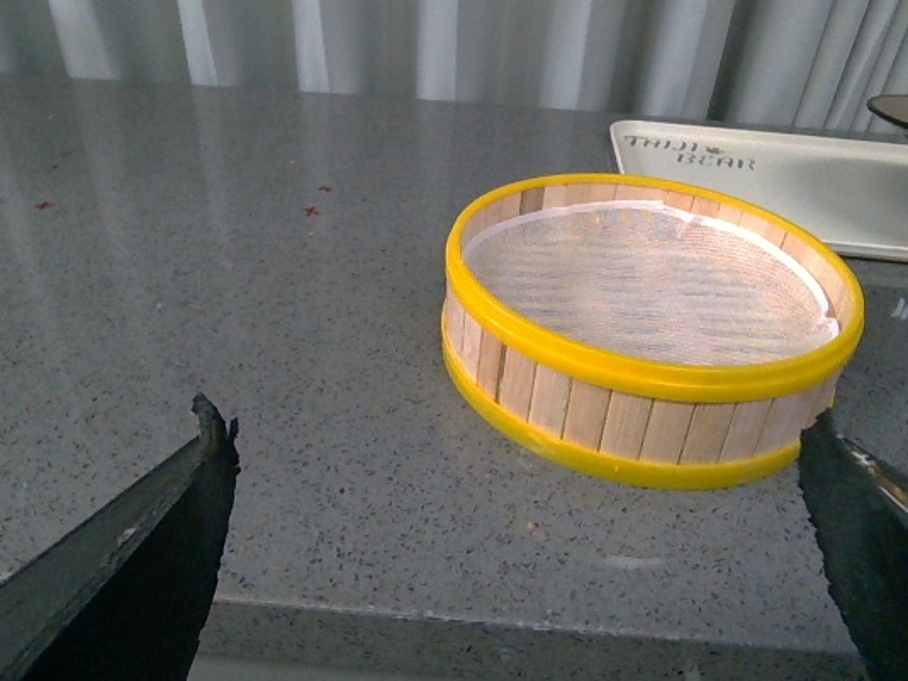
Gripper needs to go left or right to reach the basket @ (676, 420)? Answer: Right.
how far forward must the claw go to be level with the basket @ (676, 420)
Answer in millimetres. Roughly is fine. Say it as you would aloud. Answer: One hundred forty-nine millimetres.
